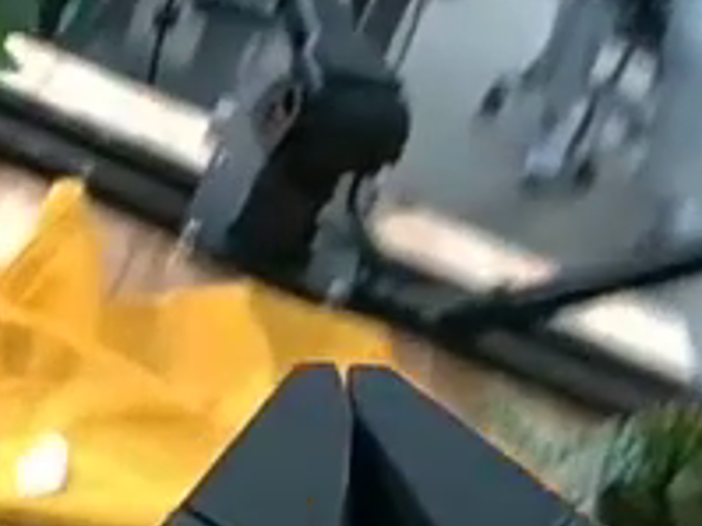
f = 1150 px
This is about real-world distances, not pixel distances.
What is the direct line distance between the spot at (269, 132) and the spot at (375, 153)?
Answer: Roughly 0.089 m.
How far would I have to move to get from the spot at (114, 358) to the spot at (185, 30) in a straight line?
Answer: Roughly 2.208 m.
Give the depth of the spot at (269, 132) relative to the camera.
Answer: Roughly 0.802 m.
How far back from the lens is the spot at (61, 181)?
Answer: Roughly 0.742 m.
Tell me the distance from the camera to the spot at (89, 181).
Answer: Roughly 0.796 m.
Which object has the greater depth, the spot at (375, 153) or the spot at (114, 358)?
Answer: The spot at (375, 153).
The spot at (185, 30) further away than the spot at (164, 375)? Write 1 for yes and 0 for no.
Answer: 1
